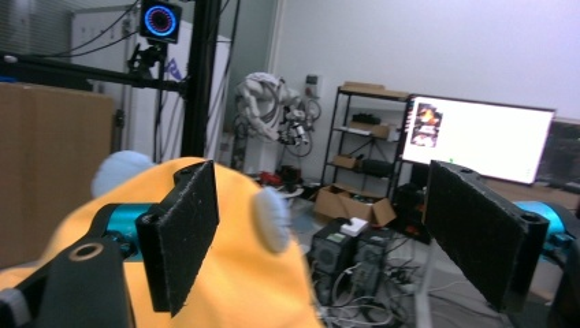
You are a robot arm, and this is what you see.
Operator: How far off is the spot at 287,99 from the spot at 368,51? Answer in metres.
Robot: 1.00 meters
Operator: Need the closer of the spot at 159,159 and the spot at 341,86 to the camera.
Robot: the spot at 159,159
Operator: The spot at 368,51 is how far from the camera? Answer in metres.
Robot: 3.16 meters
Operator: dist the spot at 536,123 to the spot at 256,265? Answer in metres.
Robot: 1.64 meters
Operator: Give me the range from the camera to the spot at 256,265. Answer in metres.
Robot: 0.18 meters
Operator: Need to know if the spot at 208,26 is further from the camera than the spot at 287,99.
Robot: no
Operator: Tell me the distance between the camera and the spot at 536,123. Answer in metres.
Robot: 1.33 meters
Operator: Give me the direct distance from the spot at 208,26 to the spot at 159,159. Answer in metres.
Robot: 0.58 meters
